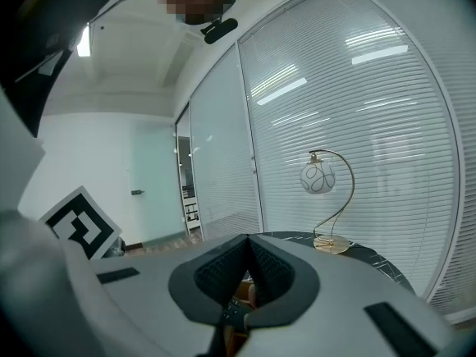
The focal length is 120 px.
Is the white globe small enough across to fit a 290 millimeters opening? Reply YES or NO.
YES
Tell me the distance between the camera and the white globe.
Roughly 393 millimeters
